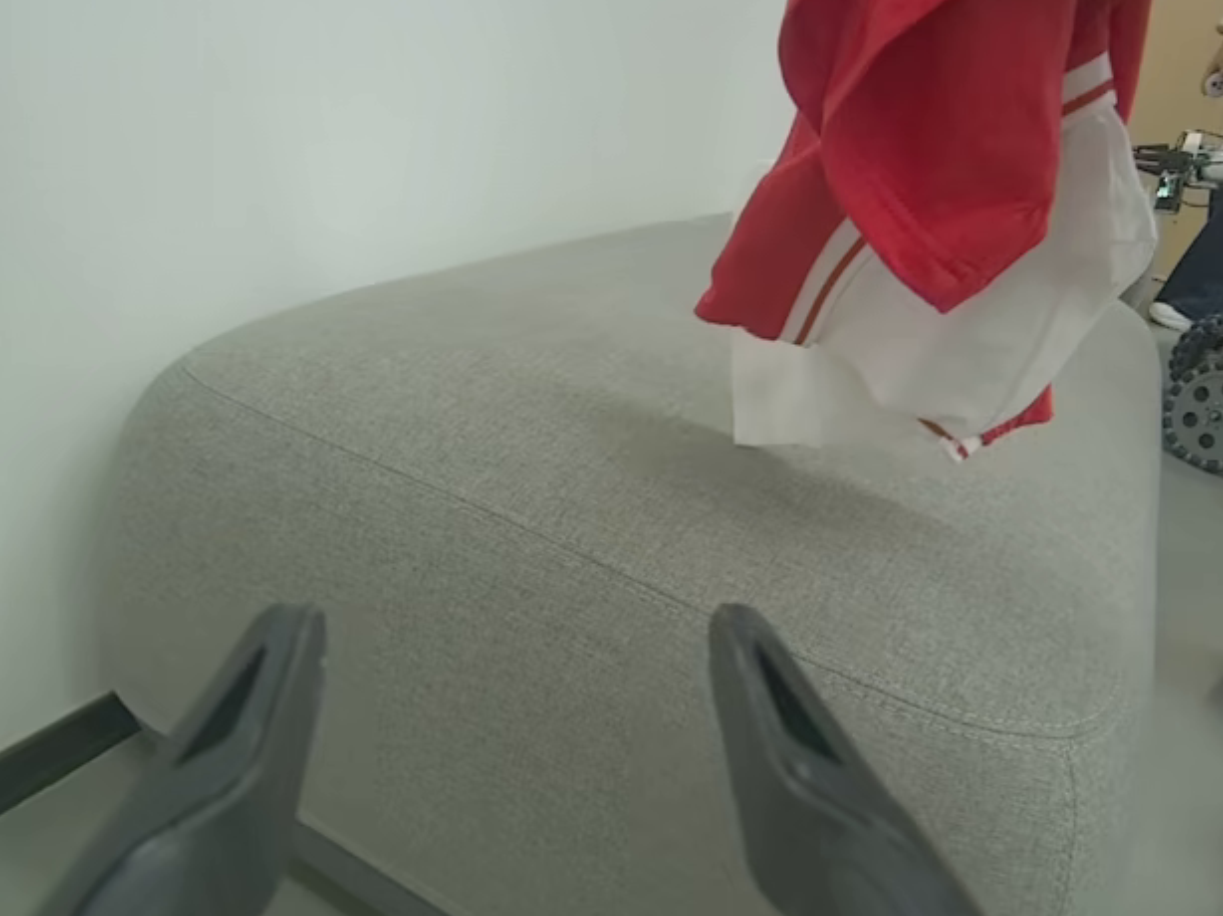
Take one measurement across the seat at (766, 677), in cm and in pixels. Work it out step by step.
Real span ≈ 54.9 cm
Endpoints: (88, 528), (1139, 760)
Span in the image = √((1139 − 88)² + (760 − 528)²) = 1076 px
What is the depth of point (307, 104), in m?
0.600
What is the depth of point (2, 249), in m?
0.477
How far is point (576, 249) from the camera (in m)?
0.777
